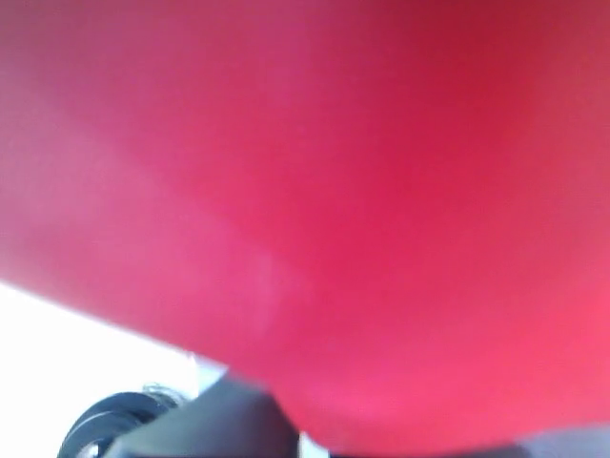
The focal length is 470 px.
Question: Compute the depth of point (62, 367) in camera coordinates. Give it in cm.
Answer: 21.4 cm.

Question: depth check: point (226, 385) beyond point (68, 396)?
Answer: Nope.

Question: In the actual world, point (62, 367) is how far from point (68, 396)? Give it in cm.
Answer: 1.3 cm.

